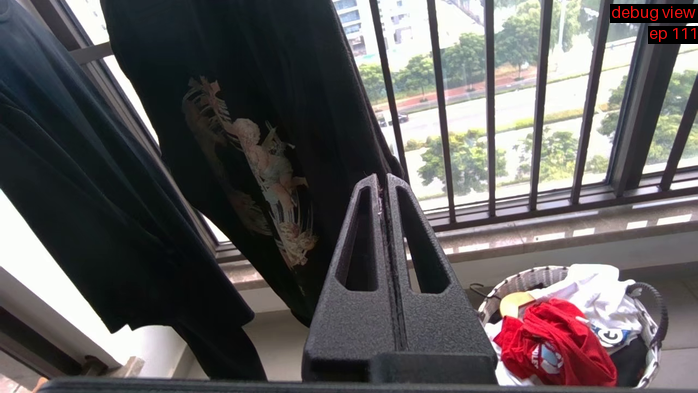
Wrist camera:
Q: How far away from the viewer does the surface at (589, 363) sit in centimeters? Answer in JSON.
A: {"estimate_cm": 62.5}
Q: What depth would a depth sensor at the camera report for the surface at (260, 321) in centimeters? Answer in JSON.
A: {"estimate_cm": 154.7}
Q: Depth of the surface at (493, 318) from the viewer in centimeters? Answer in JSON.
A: {"estimate_cm": 95.1}
